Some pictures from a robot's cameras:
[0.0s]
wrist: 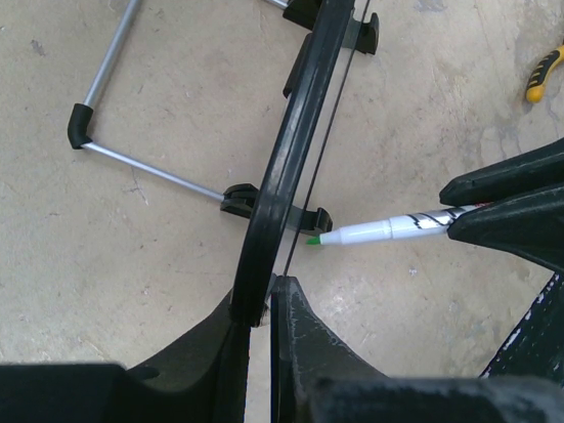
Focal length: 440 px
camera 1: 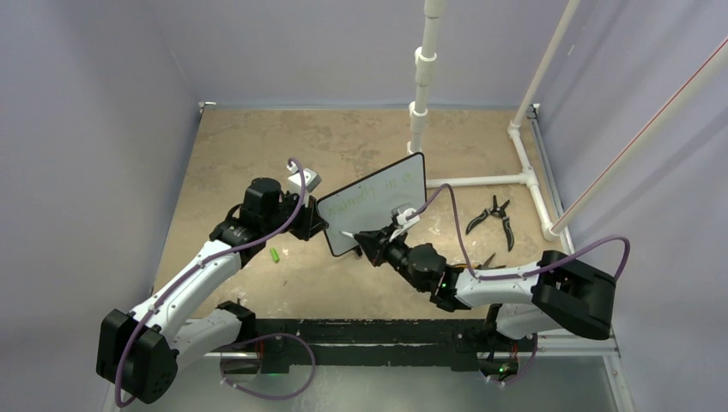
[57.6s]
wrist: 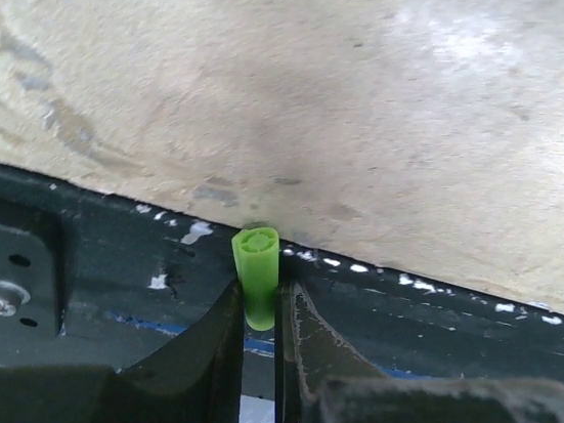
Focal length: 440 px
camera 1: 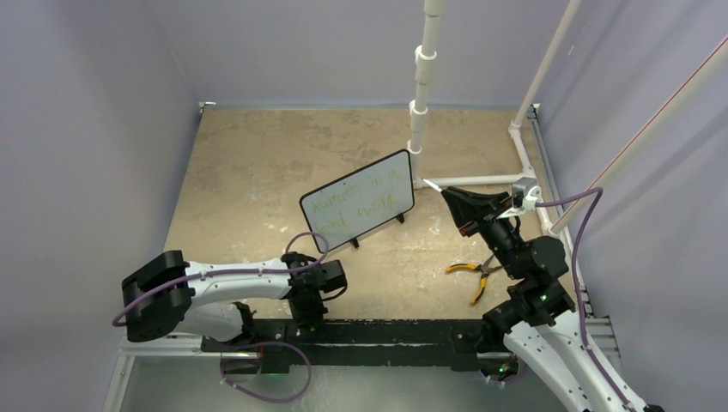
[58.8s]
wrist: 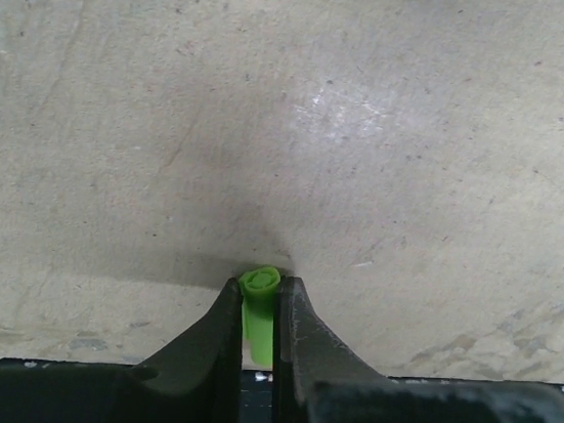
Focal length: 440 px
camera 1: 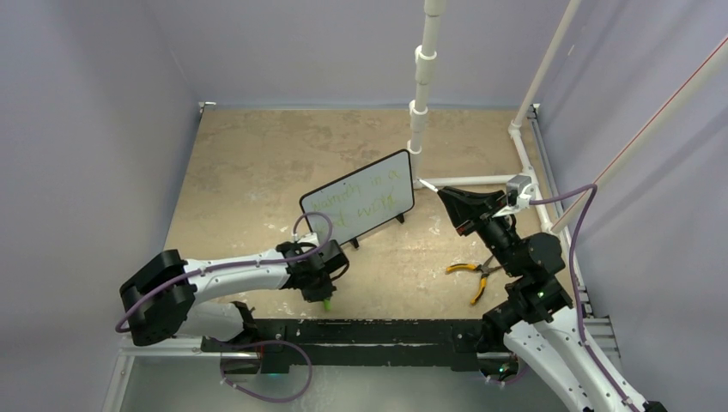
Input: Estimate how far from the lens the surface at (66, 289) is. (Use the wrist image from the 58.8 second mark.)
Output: 0.142 m
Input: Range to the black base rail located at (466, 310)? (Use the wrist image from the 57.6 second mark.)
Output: 0.154 m
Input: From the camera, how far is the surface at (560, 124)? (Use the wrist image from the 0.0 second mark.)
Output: 0.395 m
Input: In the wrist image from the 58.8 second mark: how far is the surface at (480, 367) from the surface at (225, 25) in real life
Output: 0.188 m
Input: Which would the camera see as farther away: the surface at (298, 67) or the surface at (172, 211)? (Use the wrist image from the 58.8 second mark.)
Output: the surface at (172, 211)
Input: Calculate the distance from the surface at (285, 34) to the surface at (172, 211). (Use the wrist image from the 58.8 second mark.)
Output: 0.059 m
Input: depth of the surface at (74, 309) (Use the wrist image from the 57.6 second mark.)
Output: 0.167 m
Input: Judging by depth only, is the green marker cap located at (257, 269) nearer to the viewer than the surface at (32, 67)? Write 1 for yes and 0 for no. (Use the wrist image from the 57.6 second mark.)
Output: 0
